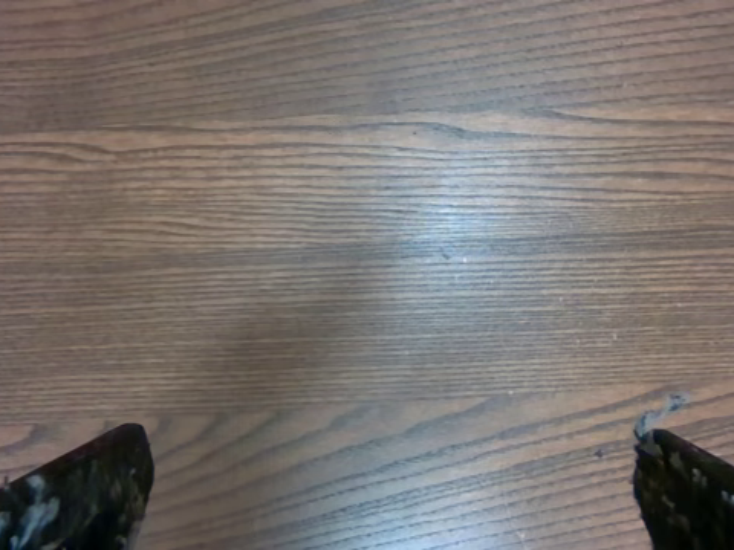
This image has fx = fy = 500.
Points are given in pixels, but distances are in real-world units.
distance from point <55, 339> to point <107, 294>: 38 millimeters.
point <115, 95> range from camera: 285 millimeters.
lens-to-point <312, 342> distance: 282 millimeters.
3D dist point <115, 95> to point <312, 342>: 177 millimeters.
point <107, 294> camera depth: 284 millimeters.
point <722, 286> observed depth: 278 millimeters.
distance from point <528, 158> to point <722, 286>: 138 millimeters.
